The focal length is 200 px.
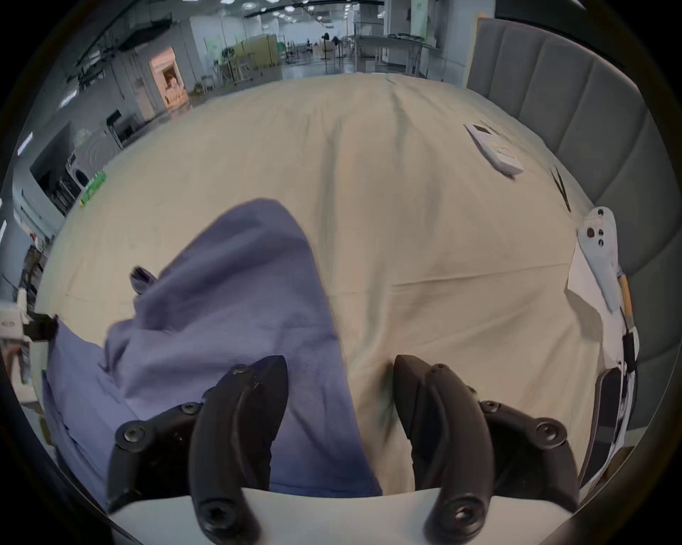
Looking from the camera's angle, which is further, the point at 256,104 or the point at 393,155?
the point at 256,104

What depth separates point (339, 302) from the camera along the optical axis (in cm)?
11.7

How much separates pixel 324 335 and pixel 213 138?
1.171 feet

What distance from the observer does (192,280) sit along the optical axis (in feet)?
0.416

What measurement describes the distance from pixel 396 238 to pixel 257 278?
0.101m

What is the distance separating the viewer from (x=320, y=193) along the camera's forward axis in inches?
6.27

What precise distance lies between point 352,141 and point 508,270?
20.4 centimetres

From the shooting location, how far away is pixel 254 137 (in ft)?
0.733

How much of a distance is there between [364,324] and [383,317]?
1.2 centimetres

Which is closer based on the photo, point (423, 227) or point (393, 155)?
point (423, 227)

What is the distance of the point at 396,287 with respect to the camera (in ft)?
0.393

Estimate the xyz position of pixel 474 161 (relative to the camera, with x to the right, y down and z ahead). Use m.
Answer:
(0.161, -0.135, 0.185)

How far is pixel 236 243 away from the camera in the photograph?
14.1 cm

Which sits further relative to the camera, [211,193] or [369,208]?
[211,193]

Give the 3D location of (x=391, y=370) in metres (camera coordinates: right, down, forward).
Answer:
(0.027, 0.053, 0.099)

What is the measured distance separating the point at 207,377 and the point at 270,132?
0.956 ft

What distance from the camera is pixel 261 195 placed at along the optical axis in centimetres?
16.2

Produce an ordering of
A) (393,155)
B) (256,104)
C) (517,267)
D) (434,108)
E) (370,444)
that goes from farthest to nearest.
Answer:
(256,104) > (434,108) > (393,155) > (517,267) > (370,444)

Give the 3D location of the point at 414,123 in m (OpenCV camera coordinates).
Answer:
(0.106, -0.215, 0.227)

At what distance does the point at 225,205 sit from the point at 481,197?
9.54 inches

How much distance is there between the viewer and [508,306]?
0.359 ft

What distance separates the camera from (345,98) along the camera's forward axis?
11.25 inches

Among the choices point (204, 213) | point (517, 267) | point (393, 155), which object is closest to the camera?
point (517, 267)
